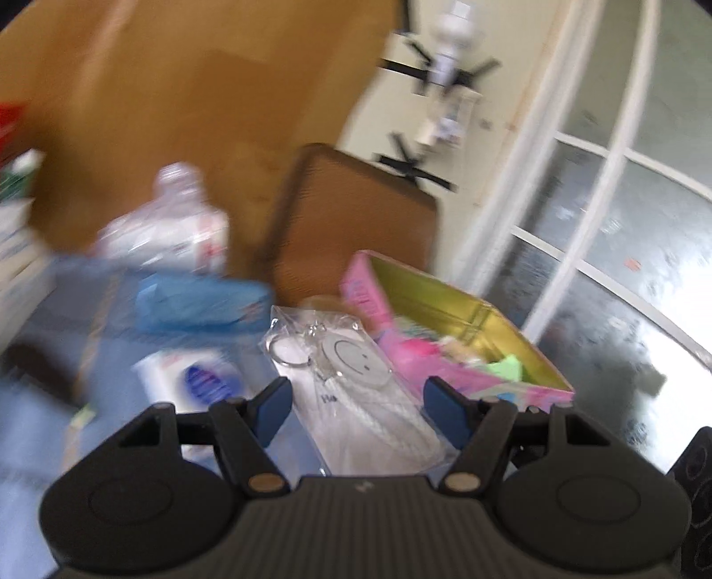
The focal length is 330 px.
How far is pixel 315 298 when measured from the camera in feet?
1.188

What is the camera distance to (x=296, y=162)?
467 mm

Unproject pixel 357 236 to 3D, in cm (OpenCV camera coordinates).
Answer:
(-1.5, -12.1, 56.4)

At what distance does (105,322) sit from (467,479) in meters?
0.328

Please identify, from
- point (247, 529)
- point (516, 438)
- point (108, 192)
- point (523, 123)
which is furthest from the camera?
point (523, 123)

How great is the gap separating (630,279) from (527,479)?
64.5 centimetres

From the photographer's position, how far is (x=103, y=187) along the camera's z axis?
13.39 inches

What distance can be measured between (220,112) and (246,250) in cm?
22.5

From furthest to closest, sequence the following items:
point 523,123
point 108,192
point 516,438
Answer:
point 523,123, point 108,192, point 516,438

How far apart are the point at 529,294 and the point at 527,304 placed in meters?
0.023

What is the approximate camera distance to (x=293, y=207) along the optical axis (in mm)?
486

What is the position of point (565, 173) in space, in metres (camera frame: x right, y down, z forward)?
(0.468, -0.311, 0.629)

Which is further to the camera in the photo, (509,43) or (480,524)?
(509,43)

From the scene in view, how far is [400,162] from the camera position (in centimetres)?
58.0

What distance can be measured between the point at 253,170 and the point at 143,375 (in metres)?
0.355

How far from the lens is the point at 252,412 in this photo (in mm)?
99

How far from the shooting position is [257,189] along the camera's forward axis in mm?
477

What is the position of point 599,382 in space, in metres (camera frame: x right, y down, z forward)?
(0.458, 0.149, 0.520)

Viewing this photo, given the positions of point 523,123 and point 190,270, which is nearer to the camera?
point 190,270

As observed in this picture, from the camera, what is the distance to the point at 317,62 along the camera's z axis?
1.313 ft

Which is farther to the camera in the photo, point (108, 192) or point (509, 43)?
point (509, 43)

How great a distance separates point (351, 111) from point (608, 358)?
651mm

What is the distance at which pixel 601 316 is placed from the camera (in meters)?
0.531
